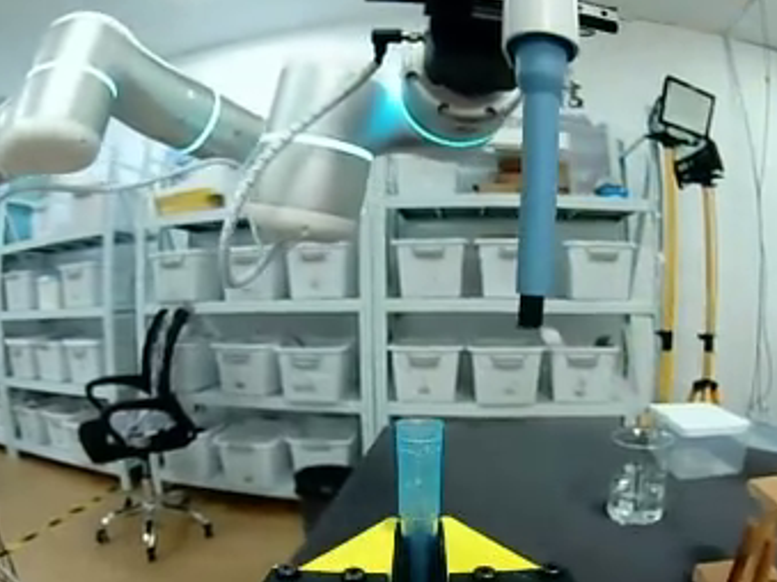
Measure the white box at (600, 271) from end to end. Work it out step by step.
Physical size ≈ 22.9 cm
Edge pixels: (600, 241), (600, 299)
Apparent size = 299 − 241 = 58 px
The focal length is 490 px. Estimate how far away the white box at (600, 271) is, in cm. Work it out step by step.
Depth = focal length × physical size ÷ apparent size = 490 × 22.9 ÷ 58 = 193.5 cm
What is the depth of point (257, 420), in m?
2.328
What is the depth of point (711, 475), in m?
0.505
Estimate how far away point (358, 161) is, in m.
0.379
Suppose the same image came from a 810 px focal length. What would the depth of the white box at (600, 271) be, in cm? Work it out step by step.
Depth = focal length × physical size ÷ apparent size = 810 × 22.9 ÷ 58 = 319.8 cm
